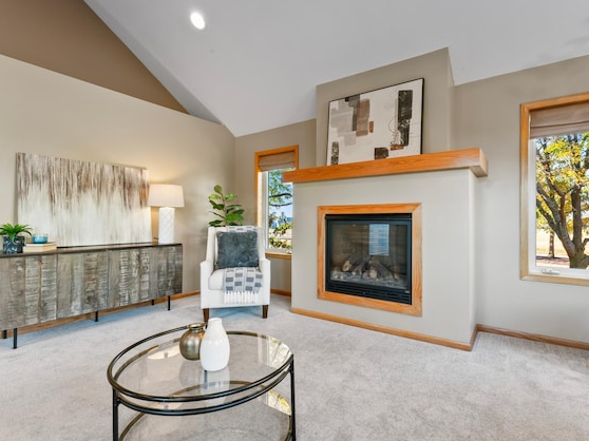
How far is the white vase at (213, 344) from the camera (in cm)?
148.6
